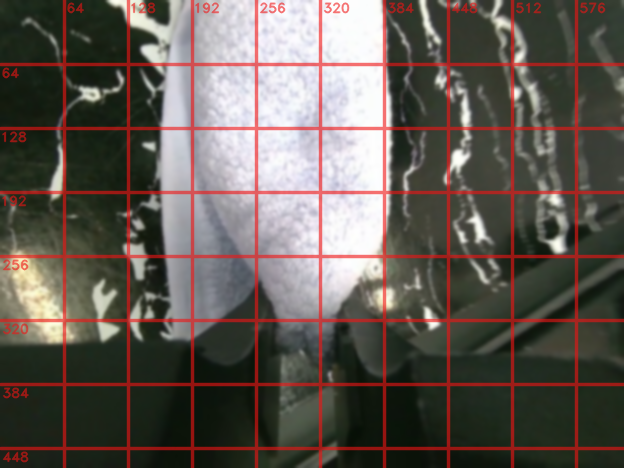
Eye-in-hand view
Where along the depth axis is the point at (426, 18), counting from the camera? 18.7 cm or so.
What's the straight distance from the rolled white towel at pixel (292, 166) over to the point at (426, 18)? Somewhere around 13.0 cm.
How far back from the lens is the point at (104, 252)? Looks like 13.8 cm.
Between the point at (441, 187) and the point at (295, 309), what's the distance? They're about 12.2 cm apart.
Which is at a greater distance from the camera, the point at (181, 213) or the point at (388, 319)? My answer is the point at (388, 319).
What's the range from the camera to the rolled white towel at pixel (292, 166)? I'd estimate 11.4 cm.
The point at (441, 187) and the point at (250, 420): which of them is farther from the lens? Probably the point at (441, 187).
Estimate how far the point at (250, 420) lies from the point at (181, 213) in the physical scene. My estimate is 8.9 cm.
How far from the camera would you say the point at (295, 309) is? About 10.8 cm from the camera.
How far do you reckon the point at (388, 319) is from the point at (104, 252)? Best guess: 12.9 cm.
